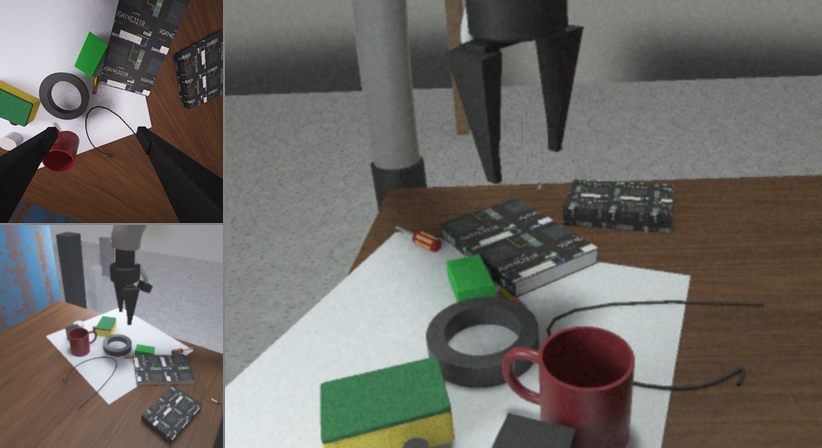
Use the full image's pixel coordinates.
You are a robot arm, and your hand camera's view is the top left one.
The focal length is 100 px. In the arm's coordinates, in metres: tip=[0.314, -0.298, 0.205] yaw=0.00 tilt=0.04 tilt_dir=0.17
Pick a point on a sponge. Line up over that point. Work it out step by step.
Sponge: pixel (10, 103)
Spot straight below the gripper: (96, 95)
Offset right in the picture ≈ -0.181 m
Offset up in the picture ≈ -0.008 m
Picture right, in the arm's axes = (cos(yaw), sin(yaw)) = (cos(0.00), sin(0.00)) = (1.000, 0.000)
Picture up, in the arm's axes = (-sin(yaw), cos(yaw)) = (0.000, 1.000)
Move = offset right × picture right + offset up × picture up = -0.181 × (1.000, 0.000) + (-0.008) × (0.000, 1.000) = (-0.181, -0.008) m
New position = tip + move = (0.314, -0.298) + (-0.181, -0.008) = (0.133, -0.306) m
Distance to move = √((-0.181)² + (-0.008)²) = 0.181 m
Already lined up (within 0.02 m)? 0.181 ≥ 0.02, so no
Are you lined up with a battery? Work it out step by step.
Battery: pixel (96, 84)
Spot straight below the gripper: (96, 95)
Offset right in the picture ≈ -0.001 m
Offset up in the picture ≈ 0.027 m
Picture right, in the arm's axes = (cos(yaw), sin(yaw)) = (cos(0.00), sin(0.00)) = (1.000, 0.000)
Picture up, in the arm's axes = (-sin(yaw), cos(yaw)) = (0.000, 1.000)
Move = offset right × picture right + offset up × picture up = -0.001 × (1.000, 0.000) + 0.027 × (0.000, 1.000) = (-0.001, 0.027) m
New position = tip + move = (0.314, -0.298) + (-0.001, 0.027) = (0.313, -0.271) m
Distance to move = √((-0.001)² + 0.027²) = 0.027 m
Lined up (within 0.02 m)? 0.027 ≥ 0.02, so no
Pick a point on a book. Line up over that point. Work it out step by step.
Book: pixel (140, 42)
Spot straight below the gripper: (96, 95)
Offset right in the picture ≈ 0.090 m
Offset up in the picture ≈ 0.110 m
Picture right, in the arm's axes = (cos(yaw), sin(yaw)) = (cos(0.00), sin(0.00)) = (1.000, 0.000)
Picture up, in the arm's axes = (-sin(yaw), cos(yaw)) = (0.000, 1.000)
Move = offset right × picture right + offset up × picture up = 0.090 × (1.000, 0.000) + 0.110 × (0.000, 1.000) = (0.090, 0.110) m
New position = tip + move = (0.314, -0.298) + (0.090, 0.110) = (0.404, -0.188) m
Distance to move = √(0.090² + 0.110²) = 0.142 m
Already lined up (within 0.02 m)? 0.142 ≥ 0.02, so no
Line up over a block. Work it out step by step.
Block: pixel (90, 54)
Spot straight below the gripper: (96, 95)
Offset right in the picture ≈ -0.010 m
Offset up in the picture ≈ 0.085 m
Picture right, in the arm's axes = (cos(yaw), sin(yaw)) = (cos(0.00), sin(0.00)) = (1.000, 0.000)
Picture up, in the arm's axes = (-sin(yaw), cos(yaw)) = (0.000, 1.000)
Move = offset right × picture right + offset up × picture up = -0.010 × (1.000, 0.000) + 0.085 × (0.000, 1.000) = (-0.010, 0.085) m
New position = tip + move = (0.314, -0.298) + (-0.010, 0.085) = (0.304, -0.213) m
Distance to move = √((-0.010)² + 0.085²) = 0.086 m
Already lined up (within 0.02 m)? 0.086 ≥ 0.02, so no
